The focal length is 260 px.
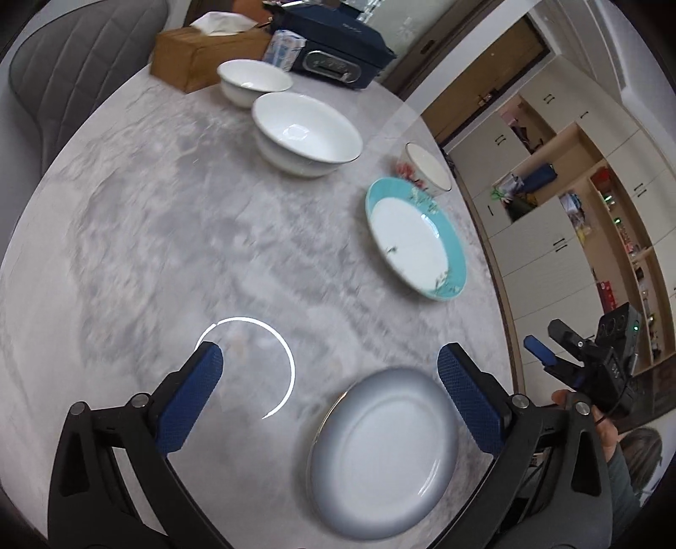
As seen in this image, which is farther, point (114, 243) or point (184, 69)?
point (184, 69)

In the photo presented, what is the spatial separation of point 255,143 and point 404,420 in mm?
401

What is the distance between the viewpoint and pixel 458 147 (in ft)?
9.165

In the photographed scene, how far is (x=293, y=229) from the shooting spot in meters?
0.293

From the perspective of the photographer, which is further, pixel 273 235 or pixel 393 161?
pixel 393 161

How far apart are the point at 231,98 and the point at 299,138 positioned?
0.129m

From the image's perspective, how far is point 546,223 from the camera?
5.824 ft

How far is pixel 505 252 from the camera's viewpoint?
2184 mm

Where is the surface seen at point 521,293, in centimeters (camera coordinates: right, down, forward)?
(181.1, 21.4, 197.4)

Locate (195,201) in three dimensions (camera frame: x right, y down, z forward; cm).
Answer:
(-14.4, -7.4, 24.6)

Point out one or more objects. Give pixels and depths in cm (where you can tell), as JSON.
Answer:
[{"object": "small bowl", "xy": [254, 82]}, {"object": "grey plate", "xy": [382, 458], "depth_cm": 21.8}, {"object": "teal plate", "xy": [416, 239], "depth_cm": 40.3}, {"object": "flowered bowl", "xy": [427, 169], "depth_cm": 41.9}, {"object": "marble tabletop", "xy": [148, 220], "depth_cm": 21.2}, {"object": "big bowl", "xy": [306, 133], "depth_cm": 37.0}]

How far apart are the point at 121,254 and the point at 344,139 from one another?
32.6 centimetres

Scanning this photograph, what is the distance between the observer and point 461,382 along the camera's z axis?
0.088 m

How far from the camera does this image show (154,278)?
0.196m

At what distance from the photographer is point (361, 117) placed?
1.714 ft

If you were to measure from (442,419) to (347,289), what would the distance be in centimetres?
21.0

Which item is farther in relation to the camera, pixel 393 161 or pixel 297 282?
pixel 393 161

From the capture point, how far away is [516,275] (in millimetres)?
2052
